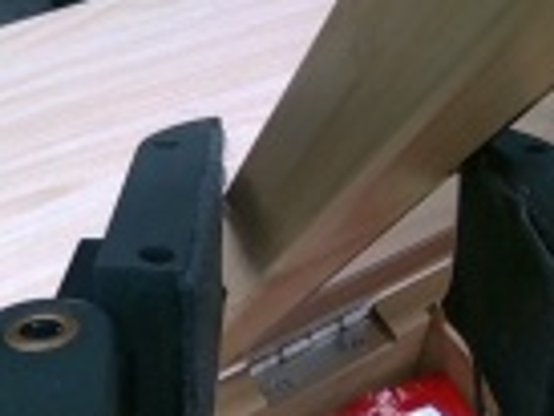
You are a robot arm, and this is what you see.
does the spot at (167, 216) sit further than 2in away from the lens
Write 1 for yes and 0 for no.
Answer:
1
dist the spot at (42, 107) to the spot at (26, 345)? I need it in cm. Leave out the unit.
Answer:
33.6
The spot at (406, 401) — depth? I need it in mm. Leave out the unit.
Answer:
227
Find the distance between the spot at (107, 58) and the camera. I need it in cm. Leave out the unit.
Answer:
41.2
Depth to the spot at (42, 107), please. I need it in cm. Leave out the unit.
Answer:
38.9
